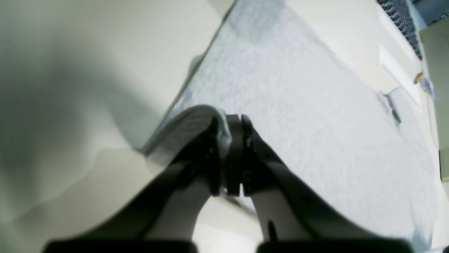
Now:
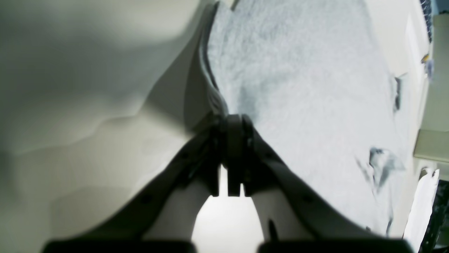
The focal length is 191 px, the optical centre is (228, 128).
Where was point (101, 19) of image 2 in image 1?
[66, 121]
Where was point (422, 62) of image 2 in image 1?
[415, 82]
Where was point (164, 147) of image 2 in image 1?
hidden
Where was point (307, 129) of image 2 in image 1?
hidden
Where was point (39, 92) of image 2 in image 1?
[10, 187]
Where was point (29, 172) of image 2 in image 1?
out of view
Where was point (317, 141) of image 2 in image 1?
hidden
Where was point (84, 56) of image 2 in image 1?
[49, 152]
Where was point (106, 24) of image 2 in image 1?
[70, 124]
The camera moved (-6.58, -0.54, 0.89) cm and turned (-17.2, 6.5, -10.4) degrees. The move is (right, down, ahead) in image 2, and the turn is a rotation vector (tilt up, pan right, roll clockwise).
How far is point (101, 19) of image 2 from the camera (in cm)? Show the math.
Same point in image 1: (66, 121)
Lens distortion: small
Corrected for the turn = (66, 121) rotated by (17.2, -6.5, 10.4) degrees = (17, 18)
Disparity in x = 17 - 101 = -84 px
Pixels from centre = 17 - 228 = -211 px
Depth = (focal length * move right - pixels from centre * move ahead) / disparity = (191 * (-6.58) - (-211) * 0.89) / (-84) = (-1256.78 - (-187.79)) / (-84) = -1068.99 / (-84) = 12.7 cm
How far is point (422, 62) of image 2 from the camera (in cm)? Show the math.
Same point in image 1: (415, 82)
Lens distortion: too large to triangulate
Depth ~ 57.9 cm
